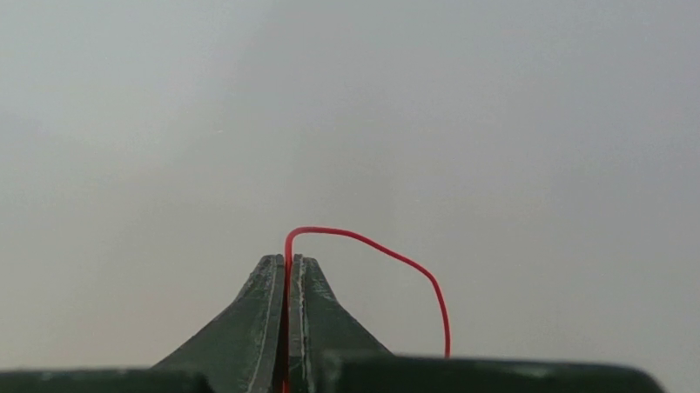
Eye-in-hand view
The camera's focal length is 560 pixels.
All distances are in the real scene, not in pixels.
line length pixel [526, 245] to pixel [653, 316]: 0.137 m
depth order pixel [312, 316] vs pixel [172, 205] - farther: pixel [172, 205]
estimated depth of pixel [33, 117]: 0.391 m
pixel [526, 245] z-depth: 0.452 m
pixel [653, 316] camera depth: 0.493 m
pixel [416, 31] distance from pixel [172, 205]: 0.224 m
pixel [502, 337] camera distance: 0.507 m
